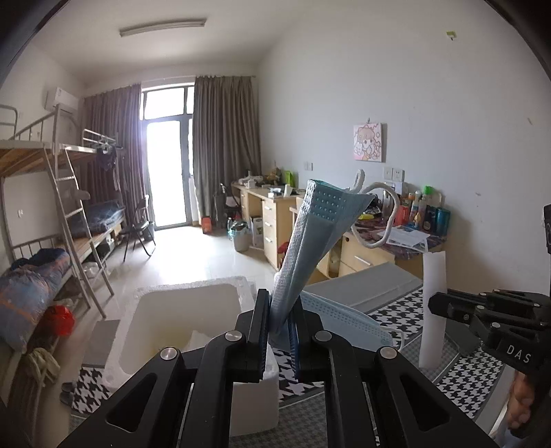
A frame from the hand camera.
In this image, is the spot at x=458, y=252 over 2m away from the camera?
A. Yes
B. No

B. No

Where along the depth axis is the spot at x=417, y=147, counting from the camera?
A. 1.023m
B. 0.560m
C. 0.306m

A. 1.023m

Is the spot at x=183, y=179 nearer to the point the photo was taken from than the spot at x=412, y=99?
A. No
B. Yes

A. No

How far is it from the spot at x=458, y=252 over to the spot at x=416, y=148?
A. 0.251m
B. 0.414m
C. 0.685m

C. 0.685m

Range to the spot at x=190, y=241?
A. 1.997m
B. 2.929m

B. 2.929m

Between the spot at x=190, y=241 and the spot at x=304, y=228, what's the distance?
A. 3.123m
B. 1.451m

A. 3.123m

